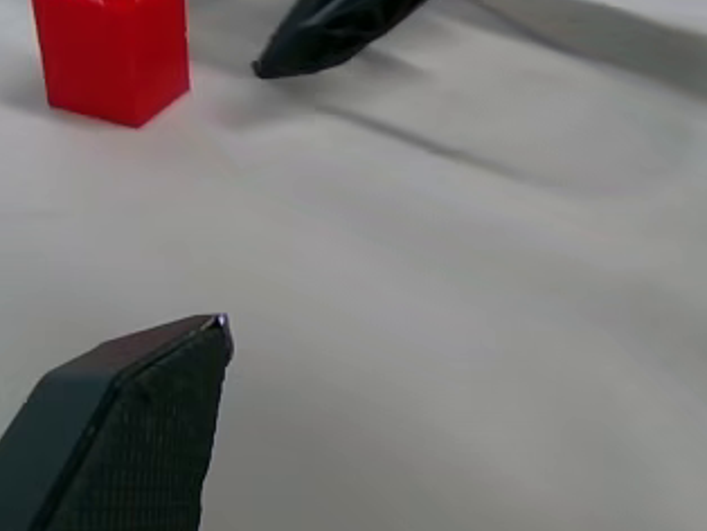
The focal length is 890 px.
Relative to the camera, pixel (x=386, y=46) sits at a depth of three hundred forty-three millimetres.
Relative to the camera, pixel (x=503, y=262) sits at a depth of two hundred thirty-six millimetres.
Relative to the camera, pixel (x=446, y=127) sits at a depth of two hundred ninety-five millimetres.
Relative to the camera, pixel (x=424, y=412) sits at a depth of one hundred eighty-seven millimetres.
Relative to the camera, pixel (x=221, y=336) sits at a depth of one hundred three millimetres.
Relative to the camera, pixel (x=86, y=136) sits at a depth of two hundred seventy-seven millimetres.
